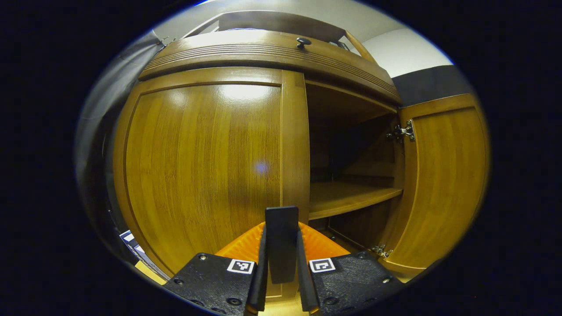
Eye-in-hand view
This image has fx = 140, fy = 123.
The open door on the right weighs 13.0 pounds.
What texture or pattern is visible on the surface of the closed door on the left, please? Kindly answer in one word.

Woodgrain

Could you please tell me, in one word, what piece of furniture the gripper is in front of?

Cabinet

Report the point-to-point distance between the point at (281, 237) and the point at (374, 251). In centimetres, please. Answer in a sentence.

The distance of the point at (281, 237) from the point at (374, 251) is about 36.5 cm.

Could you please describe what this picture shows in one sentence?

A wide-angle view shows a gripper with black and orange fingers in front of a wooden cabinet whose right door is open.

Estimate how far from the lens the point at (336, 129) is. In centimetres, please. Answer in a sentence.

Measured from the camera, the point at (336, 129) is 45.6 cm away.

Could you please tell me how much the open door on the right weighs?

13.0 pounds

